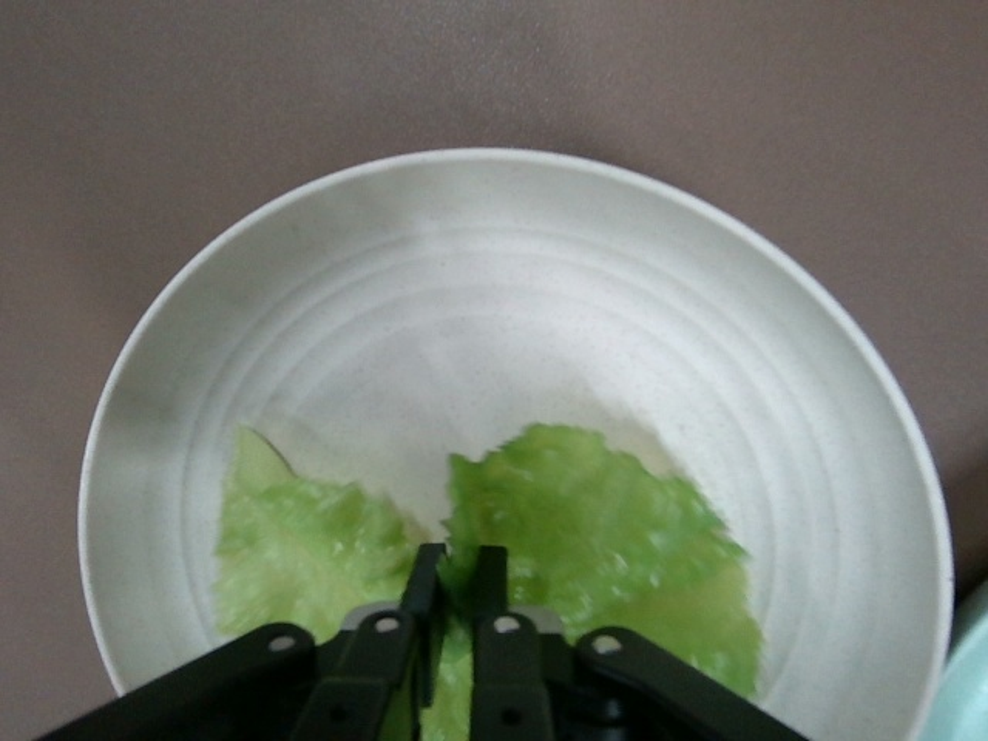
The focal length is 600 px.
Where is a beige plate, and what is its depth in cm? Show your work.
Location: (510, 278)
Edge pixels: (98, 406), (931, 463)
Size in the image = √((931 - 98)² + (463 - 406)²) = 835 px
Actual size ≈ 20.2 cm
Depth = focal length · actual size / size in the image = 600 · 20.2 / 835 = 14.5 cm
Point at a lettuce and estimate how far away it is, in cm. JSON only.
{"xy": [601, 524], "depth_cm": 15.7}
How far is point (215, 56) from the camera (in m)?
0.17
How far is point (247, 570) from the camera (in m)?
0.18
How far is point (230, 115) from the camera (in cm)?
16.9
